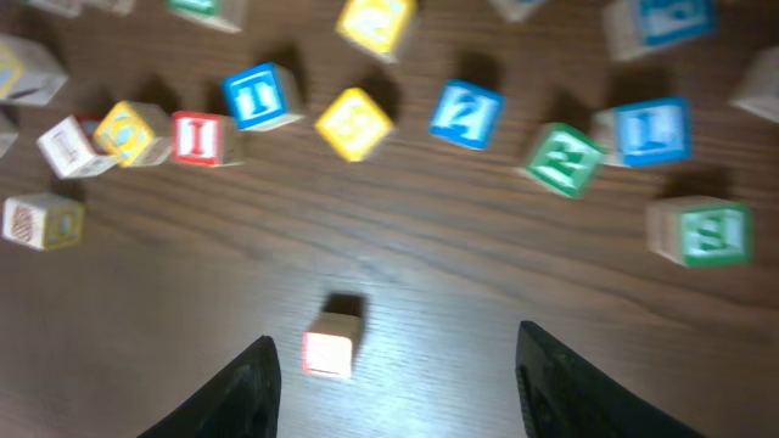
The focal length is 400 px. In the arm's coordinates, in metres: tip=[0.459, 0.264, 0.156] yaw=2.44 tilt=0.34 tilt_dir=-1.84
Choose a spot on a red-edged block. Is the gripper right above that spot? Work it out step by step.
Red-edged block: at (207, 135)
Spot straight below the gripper: (424, 242)
Gap right in the image ≈ -0.125 m
Gap up in the image ≈ 0.066 m
Image right, in the arm's axes = (cos(yaw), sin(yaw)) = (cos(2.44), sin(2.44)) = (-0.764, 0.645)
Image up, in the arm's axes = (-sin(yaw), cos(yaw)) = (-0.645, -0.764)
Move = gap right × image right + gap up × image up = -0.125 × (-0.764, 0.645) + 0.066 × (-0.645, -0.764) = (0.053, -0.131) m
Goal = tip + move = (0.459, 0.264) + (0.053, -0.131) = (0.512, 0.133) m
Distance to move = √(0.053² + (-0.131)²) = 0.141 m
Lined up (within 0.02 m)? 0.141 ≥ 0.02, so no
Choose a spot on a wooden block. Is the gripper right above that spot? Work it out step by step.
Wooden block: at (134, 129)
Spot straight below the gripper: (424, 242)
Gap right in the image ≈ -0.173 m
Gap up in the image ≈ 0.070 m
Image right, in the arm's axes = (cos(yaw), sin(yaw)) = (cos(2.44), sin(2.44)) = (-0.764, 0.645)
Image up, in the arm's axes = (-sin(yaw), cos(yaw)) = (-0.645, -0.764)
Move = gap right × image right + gap up × image up = -0.173 × (-0.764, 0.645) + 0.070 × (-0.645, -0.764) = (0.087, -0.165) m
Goal = tip + move = (0.459, 0.264) + (0.087, -0.165) = (0.546, 0.099) m
Distance to move = √(0.087² + (-0.165)²) = 0.187 m
Lined up (within 0.02 m)? 0.187 ≥ 0.02, so no
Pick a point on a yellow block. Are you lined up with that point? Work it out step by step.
Yellow block: at (374, 20)
Spot straight below the gripper: (424, 242)
Gap right in the image ≈ -0.025 m
Gap up in the image ≈ 0.124 m
Image right, in the arm's axes = (cos(yaw), sin(yaw)) = (cos(2.44), sin(2.44)) = (-0.764, 0.645)
Image up, in the arm's axes = (-sin(yaw), cos(yaw)) = (-0.645, -0.764)
Move = gap right × image right + gap up × image up = -0.025 × (-0.764, 0.645) + 0.124 × (-0.645, -0.764) = (-0.061, -0.111) m
Goal = tip + move = (0.459, 0.264) + (-0.061, -0.111) = (0.398, 0.153) m
Distance to move = √((-0.061)² + (-0.111)²) = 0.127 m
Lined up (within 0.02 m)? 0.127 ≥ 0.02, so no
